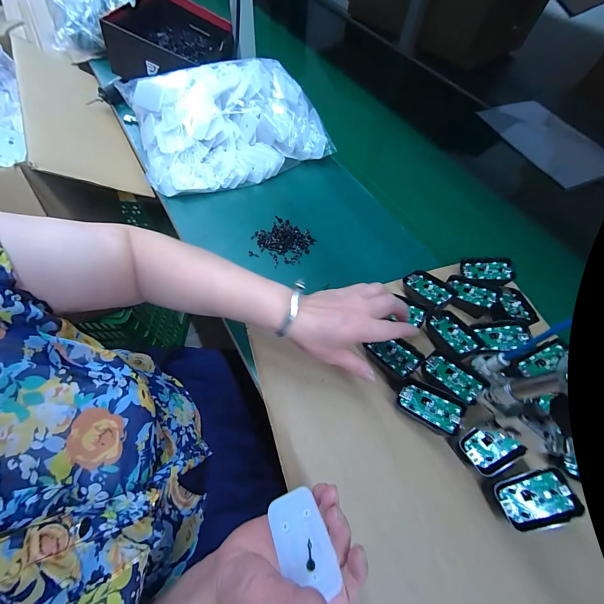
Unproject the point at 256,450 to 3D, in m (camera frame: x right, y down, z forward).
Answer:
(-0.081, 0.262, 0.489)

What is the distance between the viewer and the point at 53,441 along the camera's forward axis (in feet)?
0.607

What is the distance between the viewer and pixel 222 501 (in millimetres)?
393

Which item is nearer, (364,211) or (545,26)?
(364,211)

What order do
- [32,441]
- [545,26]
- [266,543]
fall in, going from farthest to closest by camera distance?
[545,26] > [266,543] > [32,441]

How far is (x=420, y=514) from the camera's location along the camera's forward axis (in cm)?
29.3

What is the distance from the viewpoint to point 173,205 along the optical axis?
1.610ft

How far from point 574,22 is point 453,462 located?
5.175ft

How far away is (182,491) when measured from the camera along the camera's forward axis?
30.9 centimetres

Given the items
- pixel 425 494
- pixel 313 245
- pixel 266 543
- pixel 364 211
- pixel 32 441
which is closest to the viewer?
pixel 32 441

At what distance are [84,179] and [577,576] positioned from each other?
804mm

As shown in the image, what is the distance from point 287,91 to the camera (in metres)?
0.530

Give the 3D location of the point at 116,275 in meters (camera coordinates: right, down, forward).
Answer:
(-0.183, -0.026, 0.274)

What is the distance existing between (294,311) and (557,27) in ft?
5.154

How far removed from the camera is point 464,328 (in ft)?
1.226

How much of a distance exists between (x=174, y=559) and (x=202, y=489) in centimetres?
6.7

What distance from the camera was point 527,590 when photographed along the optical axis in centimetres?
26.5

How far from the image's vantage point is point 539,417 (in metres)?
0.198

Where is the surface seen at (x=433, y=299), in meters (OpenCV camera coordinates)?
(0.182, -0.004, 0.385)

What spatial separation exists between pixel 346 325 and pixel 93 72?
36.72 inches

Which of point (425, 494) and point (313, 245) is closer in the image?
point (425, 494)

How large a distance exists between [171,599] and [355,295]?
0.305m

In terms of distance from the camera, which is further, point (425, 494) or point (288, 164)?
point (288, 164)
